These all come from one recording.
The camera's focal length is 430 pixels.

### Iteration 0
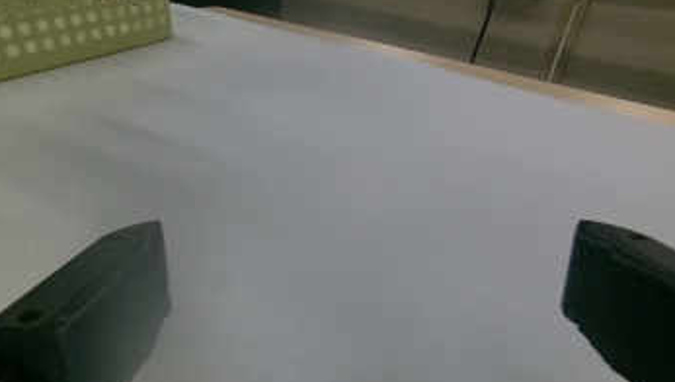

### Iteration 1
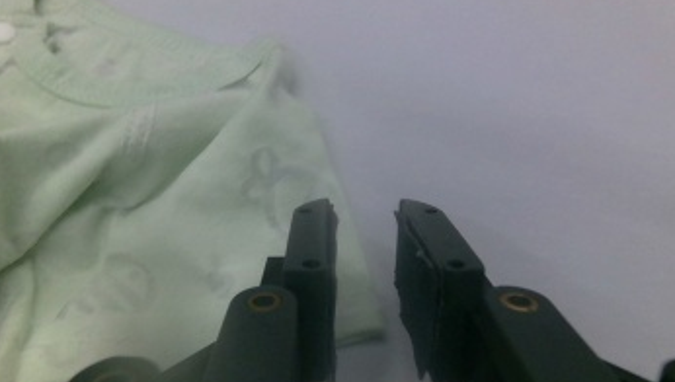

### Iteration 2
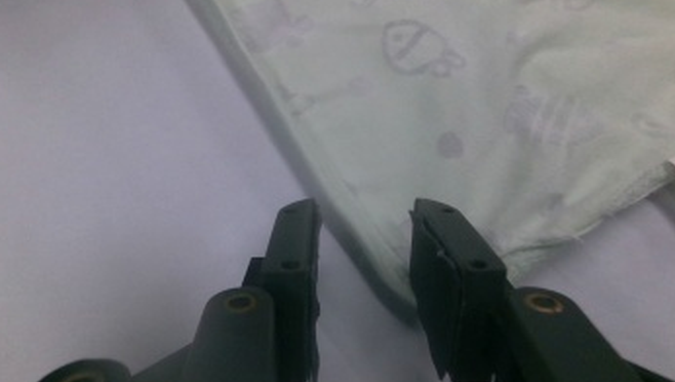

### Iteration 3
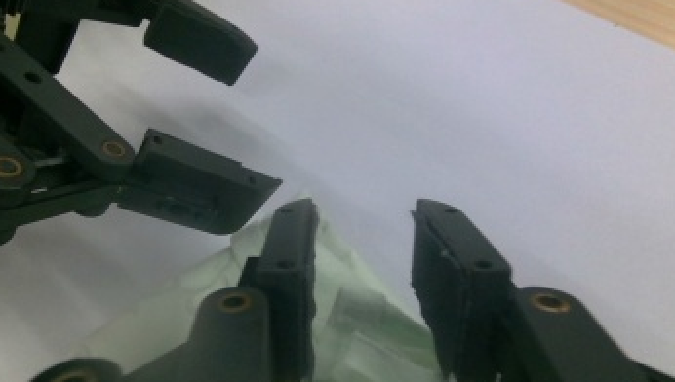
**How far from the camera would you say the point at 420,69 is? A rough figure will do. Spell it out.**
Twenty-three centimetres

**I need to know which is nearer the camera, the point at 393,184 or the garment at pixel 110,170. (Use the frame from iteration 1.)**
The garment at pixel 110,170

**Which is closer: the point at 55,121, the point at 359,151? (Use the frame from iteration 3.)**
The point at 55,121

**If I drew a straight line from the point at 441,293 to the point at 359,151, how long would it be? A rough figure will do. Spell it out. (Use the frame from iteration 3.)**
Twelve centimetres

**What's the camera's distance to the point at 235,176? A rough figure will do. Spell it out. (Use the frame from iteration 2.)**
Twelve centimetres

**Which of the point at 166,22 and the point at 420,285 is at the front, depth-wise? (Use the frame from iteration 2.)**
The point at 420,285

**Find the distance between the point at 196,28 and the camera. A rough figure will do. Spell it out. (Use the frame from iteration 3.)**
Seventeen centimetres

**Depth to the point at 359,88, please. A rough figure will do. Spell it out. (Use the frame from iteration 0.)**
Thirty-eight centimetres

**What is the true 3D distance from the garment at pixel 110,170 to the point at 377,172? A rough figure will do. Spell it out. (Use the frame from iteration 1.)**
Seven centimetres

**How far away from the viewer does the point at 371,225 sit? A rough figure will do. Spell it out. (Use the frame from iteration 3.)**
Eighteen centimetres

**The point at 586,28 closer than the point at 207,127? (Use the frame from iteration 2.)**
Nope

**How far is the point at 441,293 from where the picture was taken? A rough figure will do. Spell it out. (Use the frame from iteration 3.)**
Eight centimetres

